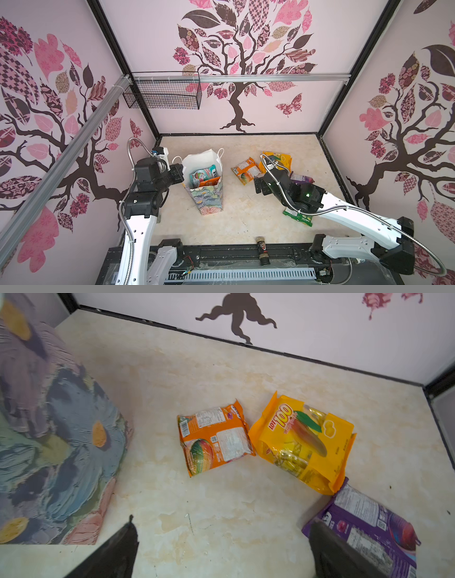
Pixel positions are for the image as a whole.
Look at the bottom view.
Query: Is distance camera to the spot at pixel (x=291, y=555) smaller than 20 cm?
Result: No.
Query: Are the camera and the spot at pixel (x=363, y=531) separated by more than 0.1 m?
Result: Yes.
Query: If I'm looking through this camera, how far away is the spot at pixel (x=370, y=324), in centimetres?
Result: About 46.6 cm.
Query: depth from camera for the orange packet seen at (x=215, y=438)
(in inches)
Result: About 14.0 in.
